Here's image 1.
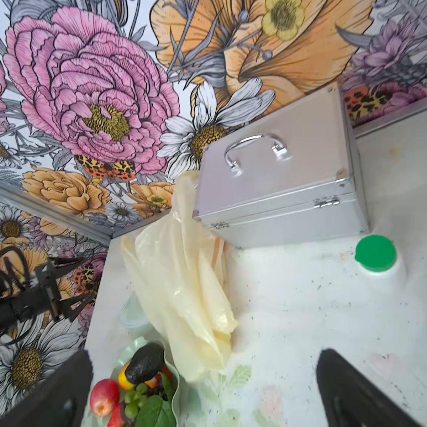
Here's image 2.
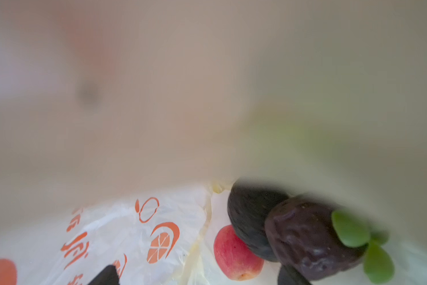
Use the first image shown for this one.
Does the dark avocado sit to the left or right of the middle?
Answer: Left.
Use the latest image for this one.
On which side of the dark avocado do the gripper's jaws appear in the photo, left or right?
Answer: Left.
